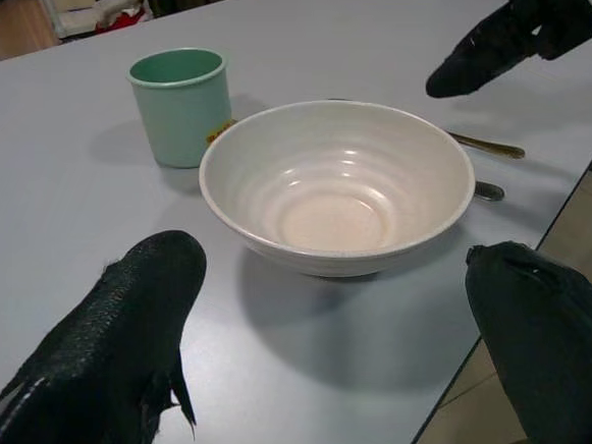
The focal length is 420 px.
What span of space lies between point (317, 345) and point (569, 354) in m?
0.182

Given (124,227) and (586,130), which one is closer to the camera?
(124,227)

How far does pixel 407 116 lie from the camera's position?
27.6 centimetres

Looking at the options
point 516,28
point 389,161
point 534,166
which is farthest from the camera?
point 534,166

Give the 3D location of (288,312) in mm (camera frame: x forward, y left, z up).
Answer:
(253, 4, -55)

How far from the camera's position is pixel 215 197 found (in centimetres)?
24.3

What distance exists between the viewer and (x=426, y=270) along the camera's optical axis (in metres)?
0.279

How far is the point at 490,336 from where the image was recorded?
8.9 cm

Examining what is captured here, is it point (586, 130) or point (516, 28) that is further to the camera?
point (586, 130)

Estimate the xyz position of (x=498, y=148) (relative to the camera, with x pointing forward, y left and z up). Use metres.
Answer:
(0.365, -0.181, 0.065)

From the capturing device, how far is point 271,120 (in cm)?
29.2

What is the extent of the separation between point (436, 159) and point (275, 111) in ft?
0.377

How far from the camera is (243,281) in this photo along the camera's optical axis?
0.888 feet

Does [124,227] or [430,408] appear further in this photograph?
[124,227]

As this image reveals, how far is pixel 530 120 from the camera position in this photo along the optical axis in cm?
41.0

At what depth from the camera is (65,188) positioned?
34.5 centimetres

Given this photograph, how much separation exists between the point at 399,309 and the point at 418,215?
0.062 m

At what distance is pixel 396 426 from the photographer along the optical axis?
207mm

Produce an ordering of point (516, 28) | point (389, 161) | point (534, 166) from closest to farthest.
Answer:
point (516, 28) → point (389, 161) → point (534, 166)

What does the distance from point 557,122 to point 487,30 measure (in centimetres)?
21.7

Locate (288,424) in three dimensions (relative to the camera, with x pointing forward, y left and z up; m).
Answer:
(0.207, 0.004, -0.102)

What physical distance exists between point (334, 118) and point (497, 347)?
0.233 metres

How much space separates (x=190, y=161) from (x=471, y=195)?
221 mm
